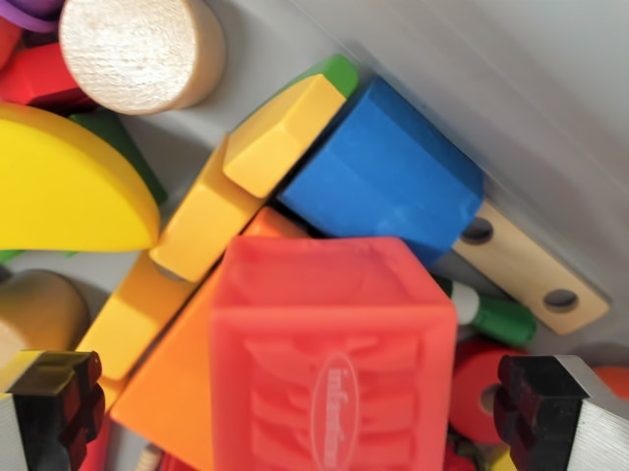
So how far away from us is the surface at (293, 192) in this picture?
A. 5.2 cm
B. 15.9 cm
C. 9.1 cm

B. 15.9 cm

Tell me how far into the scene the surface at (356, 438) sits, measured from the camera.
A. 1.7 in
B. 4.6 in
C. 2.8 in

B. 4.6 in

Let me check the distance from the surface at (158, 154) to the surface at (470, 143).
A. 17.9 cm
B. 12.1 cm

B. 12.1 cm

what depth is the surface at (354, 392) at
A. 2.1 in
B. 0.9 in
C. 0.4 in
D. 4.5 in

D. 4.5 in

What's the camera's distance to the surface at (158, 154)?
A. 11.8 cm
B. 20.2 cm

B. 20.2 cm

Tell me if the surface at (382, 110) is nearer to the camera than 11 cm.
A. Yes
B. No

B. No

